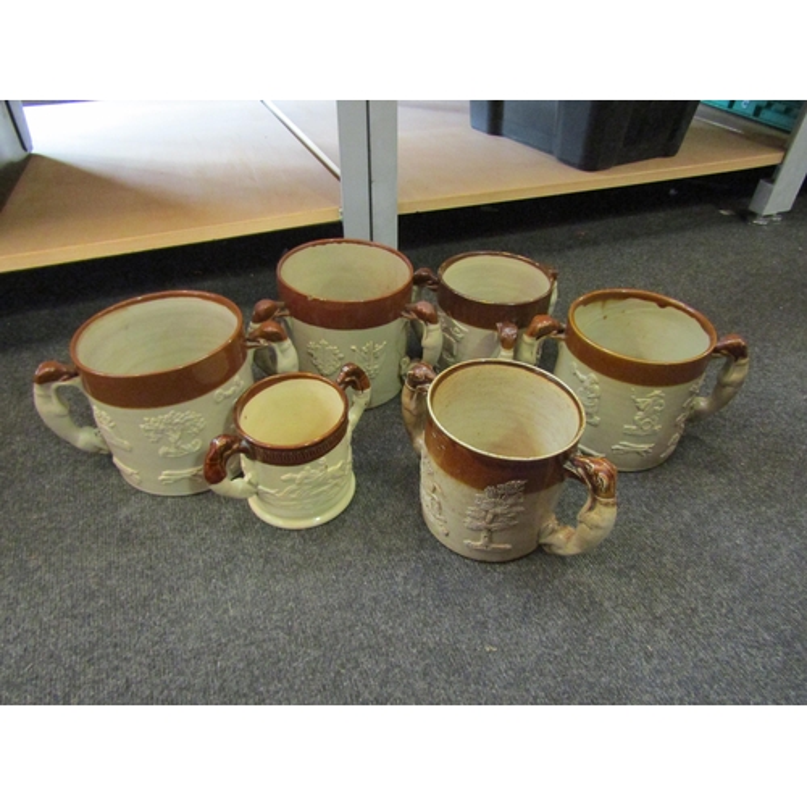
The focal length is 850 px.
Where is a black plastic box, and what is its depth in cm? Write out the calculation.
Pixel: (589, 128)
Edge pixels: (472, 121), (685, 133)
Span in the image = √((685 - 472)² + (133 - 121)²) = 213 px
Actual span ≈ 34.2 cm
Distance = focal length × actual span / span in the image = 850 × 34.2 / 213 = 136.5 cm
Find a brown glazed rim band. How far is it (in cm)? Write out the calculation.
Pixel: (165, 378)
Edge pixels: (81, 381), (246, 347)
Span in the image = √((246 - 81)² + (381 - 347)²) = 168 px
Actual span ≈ 16.2 cm
Distance = focal length × actual span / span in the image = 850 × 16.2 / 168 = 82.0 cm
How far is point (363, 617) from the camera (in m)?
0.815
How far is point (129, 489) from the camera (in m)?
0.927
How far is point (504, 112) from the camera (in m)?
1.450
